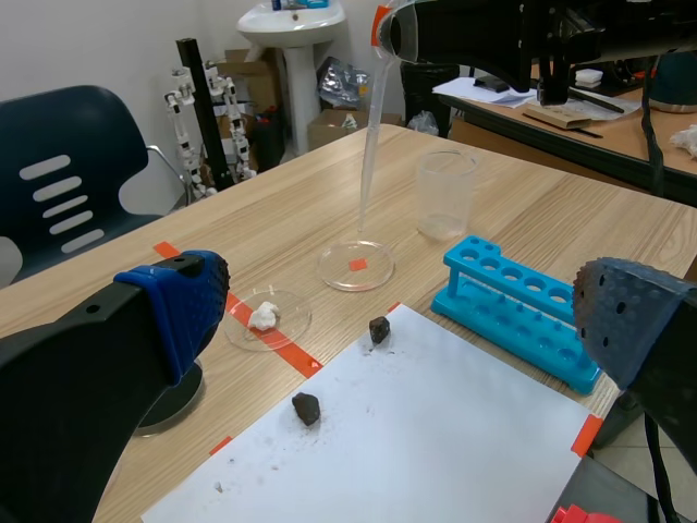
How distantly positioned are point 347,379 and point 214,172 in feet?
5.862

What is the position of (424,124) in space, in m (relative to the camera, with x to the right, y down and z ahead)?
(0.375, -0.757, 2.233)

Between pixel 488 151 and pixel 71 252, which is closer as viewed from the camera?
pixel 488 151

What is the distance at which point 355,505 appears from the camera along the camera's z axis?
302mm

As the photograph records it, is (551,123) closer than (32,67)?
Yes

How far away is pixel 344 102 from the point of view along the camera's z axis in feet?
7.985

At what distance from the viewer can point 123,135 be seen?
1040 millimetres

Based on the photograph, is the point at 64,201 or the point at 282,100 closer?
the point at 64,201

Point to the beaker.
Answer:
[447, 195]

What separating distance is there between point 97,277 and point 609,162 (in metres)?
0.853

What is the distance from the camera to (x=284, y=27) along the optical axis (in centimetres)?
207.2

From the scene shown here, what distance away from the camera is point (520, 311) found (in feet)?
1.377

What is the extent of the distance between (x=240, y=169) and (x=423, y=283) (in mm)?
1809

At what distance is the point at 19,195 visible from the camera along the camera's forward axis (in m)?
0.931

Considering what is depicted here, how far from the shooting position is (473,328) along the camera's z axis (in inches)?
16.49

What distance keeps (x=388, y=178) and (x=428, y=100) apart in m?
1.827

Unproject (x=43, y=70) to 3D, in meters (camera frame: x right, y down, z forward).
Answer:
(-1.014, -0.654, 1.389)

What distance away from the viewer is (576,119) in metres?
0.860
